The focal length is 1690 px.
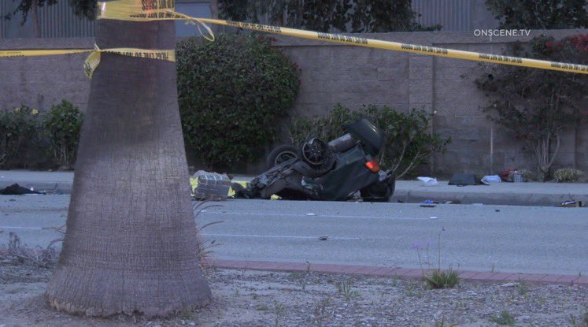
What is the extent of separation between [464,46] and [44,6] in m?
30.5

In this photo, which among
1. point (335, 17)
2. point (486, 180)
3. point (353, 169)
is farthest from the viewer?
point (335, 17)

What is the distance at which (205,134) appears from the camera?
36.4 m

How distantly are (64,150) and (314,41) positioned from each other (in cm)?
605

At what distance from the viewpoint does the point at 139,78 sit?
10.8 metres

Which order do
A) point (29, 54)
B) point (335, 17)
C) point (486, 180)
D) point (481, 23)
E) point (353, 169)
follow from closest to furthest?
point (29, 54) → point (353, 169) → point (486, 180) → point (335, 17) → point (481, 23)

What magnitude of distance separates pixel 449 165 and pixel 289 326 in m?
25.5

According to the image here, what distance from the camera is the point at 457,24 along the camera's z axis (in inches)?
2319

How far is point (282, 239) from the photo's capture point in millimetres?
20078

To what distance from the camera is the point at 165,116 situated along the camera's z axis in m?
11.0

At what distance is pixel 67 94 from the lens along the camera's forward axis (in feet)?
128

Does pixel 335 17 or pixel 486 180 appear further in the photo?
pixel 335 17

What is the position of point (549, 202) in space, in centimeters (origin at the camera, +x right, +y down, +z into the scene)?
(442, 68, 2923)

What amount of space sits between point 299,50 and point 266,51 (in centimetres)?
144

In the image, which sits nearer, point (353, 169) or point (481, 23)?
point (353, 169)

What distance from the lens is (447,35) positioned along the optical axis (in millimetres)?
35469

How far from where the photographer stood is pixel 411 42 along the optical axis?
35.9 meters

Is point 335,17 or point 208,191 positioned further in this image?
point 335,17

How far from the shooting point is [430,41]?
35.6 metres

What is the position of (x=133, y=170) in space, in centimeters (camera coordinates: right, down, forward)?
(-101, 4, 1067)

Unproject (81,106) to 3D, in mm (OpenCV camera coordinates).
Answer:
(-4892, -1305, 38969)

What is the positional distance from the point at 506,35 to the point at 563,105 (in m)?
1.95

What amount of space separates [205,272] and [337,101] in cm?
2314
